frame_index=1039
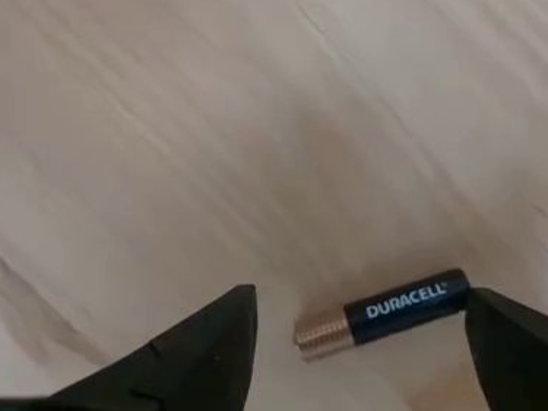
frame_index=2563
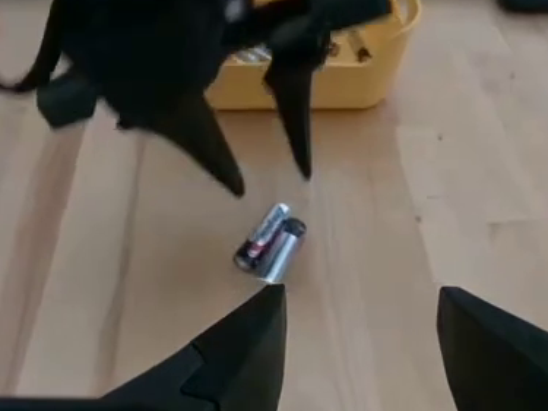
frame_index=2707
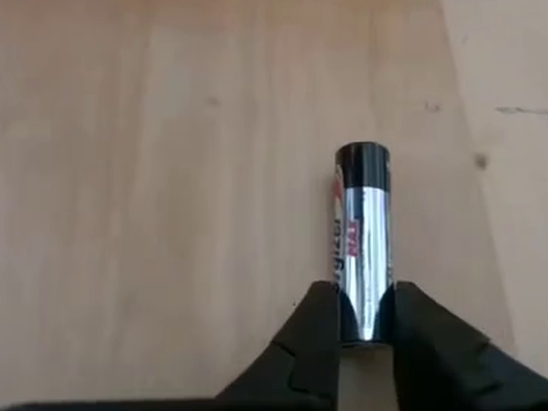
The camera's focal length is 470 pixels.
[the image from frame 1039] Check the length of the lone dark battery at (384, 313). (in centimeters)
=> ~4.4 cm
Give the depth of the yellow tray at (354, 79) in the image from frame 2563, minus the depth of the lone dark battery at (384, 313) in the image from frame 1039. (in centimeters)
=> 23.7 cm
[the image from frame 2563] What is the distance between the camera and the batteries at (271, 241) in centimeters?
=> ~29.7 cm
